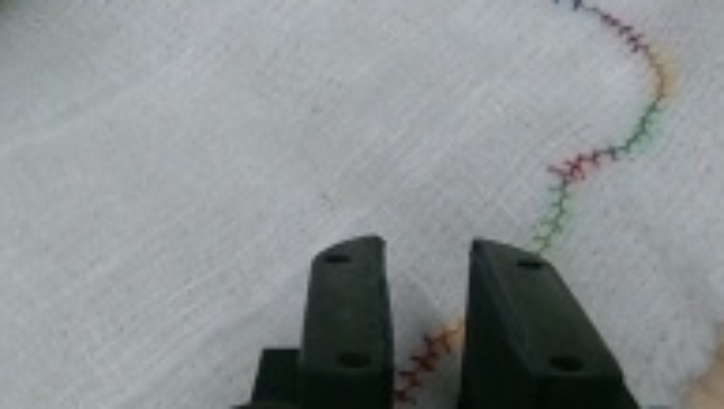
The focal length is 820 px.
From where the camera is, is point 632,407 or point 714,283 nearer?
point 632,407

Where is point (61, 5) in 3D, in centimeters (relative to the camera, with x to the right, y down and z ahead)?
(-5.7, -3.7, 15.7)

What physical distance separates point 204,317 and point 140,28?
68mm

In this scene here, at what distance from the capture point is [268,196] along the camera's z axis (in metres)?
0.130

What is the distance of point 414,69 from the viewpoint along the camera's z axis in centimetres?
14.2

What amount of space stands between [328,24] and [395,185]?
0.038m

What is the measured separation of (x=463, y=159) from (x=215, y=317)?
0.154 ft

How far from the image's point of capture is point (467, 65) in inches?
5.61

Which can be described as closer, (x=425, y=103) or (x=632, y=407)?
(x=632, y=407)

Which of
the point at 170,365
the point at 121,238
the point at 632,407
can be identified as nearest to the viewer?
the point at 632,407

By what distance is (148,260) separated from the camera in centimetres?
12.4

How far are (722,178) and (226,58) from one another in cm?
8.4

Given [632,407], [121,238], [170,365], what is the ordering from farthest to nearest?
[121,238] > [170,365] > [632,407]

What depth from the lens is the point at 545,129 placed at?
0.132m

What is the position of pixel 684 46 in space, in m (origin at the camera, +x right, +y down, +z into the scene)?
(0.054, -0.026, 0.139)

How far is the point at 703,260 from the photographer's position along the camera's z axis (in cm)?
11.5

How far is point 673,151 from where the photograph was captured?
0.126 m

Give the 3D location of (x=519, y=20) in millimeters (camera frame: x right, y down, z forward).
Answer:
(28, -32, 149)

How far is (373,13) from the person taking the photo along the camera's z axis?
149 mm

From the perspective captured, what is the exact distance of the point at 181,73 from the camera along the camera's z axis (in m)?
0.146

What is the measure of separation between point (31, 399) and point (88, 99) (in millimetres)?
56

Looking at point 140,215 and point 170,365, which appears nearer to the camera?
point 170,365
